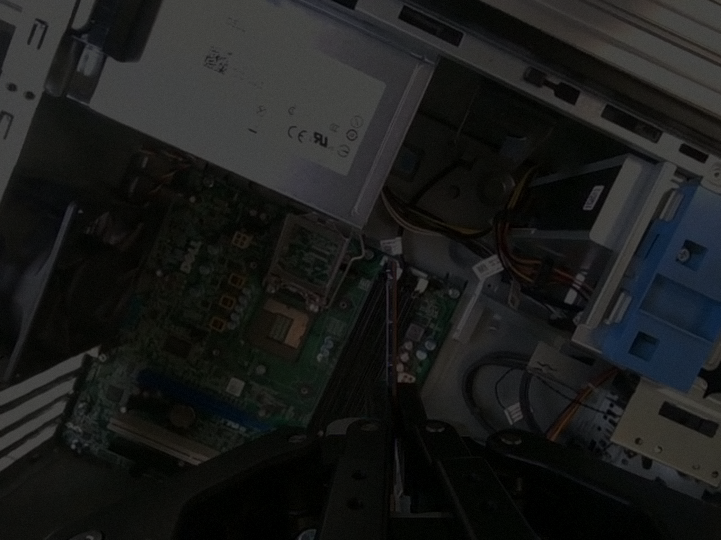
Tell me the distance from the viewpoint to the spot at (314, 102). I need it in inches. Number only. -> 7.4
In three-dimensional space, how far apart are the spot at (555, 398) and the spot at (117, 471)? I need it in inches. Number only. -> 14.1
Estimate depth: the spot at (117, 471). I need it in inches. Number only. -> 13.9
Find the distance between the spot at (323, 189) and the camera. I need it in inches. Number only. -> 7.6
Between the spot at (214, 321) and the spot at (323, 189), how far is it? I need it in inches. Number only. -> 7.5
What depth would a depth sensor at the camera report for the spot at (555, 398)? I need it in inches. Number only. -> 14.3
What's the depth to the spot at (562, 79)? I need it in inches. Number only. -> 7.1
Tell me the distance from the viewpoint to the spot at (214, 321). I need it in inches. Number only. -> 13.4
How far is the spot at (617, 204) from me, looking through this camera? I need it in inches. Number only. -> 7.6
